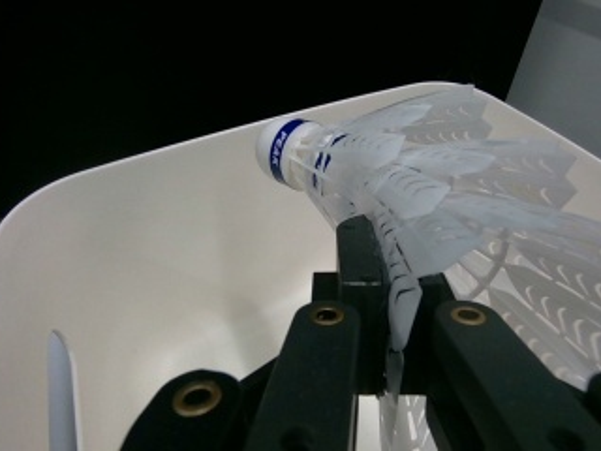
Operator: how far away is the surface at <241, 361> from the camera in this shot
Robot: about 0.276 m
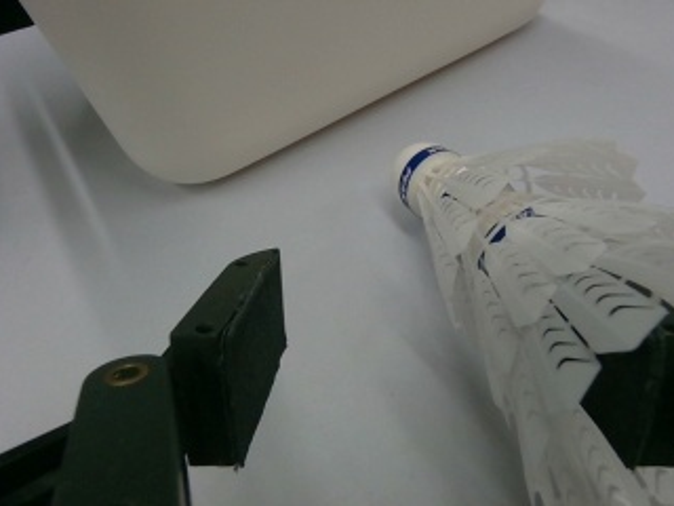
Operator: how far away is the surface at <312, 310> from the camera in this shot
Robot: about 0.154 m
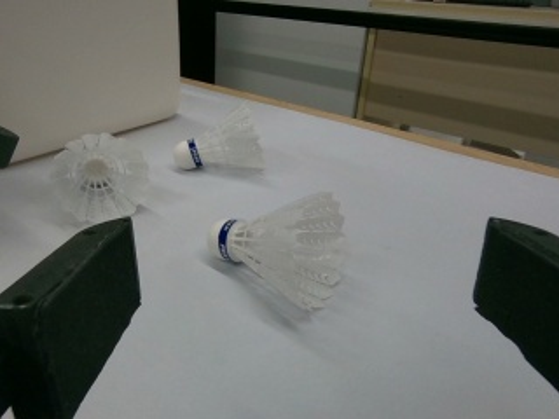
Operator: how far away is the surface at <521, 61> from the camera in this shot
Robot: about 1.194 m
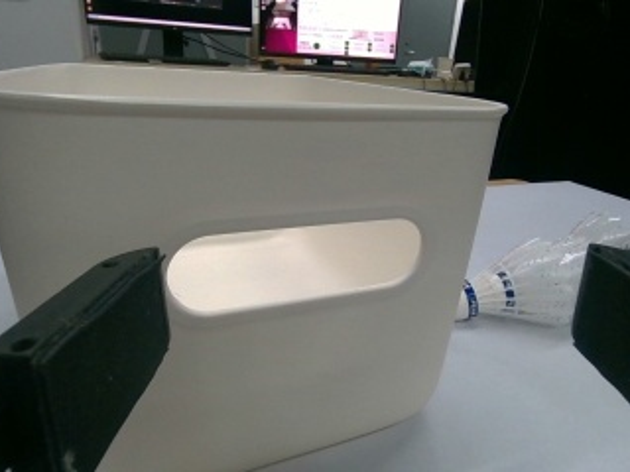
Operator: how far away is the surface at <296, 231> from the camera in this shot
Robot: about 0.385 m
